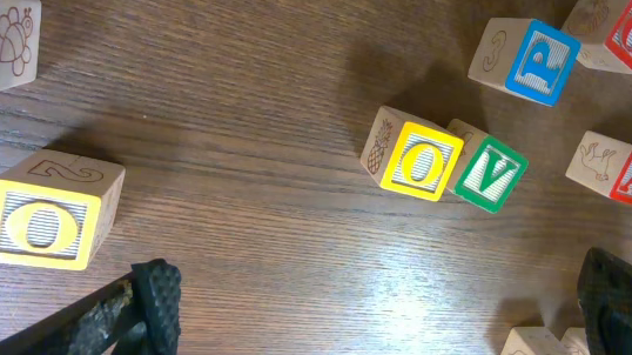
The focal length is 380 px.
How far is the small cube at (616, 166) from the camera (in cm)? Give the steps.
True size ≈ 2.9 cm
Edges: (606, 195), (625, 143)
Size in the image = √((625 - 606)² + (195 - 143)²) = 55 px
Distance from the camera = focal length · true size / size in the image = 380 · 2.9 / 55 = 20.0 cm
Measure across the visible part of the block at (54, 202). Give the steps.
True size ≈ 4.1 cm
Edges: (47, 266), (60, 153)
Size in the image = √((60 - 47)² + (266 - 153)²) = 114 px
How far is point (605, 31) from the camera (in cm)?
17.0
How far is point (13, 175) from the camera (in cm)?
12.2
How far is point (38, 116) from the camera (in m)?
0.142
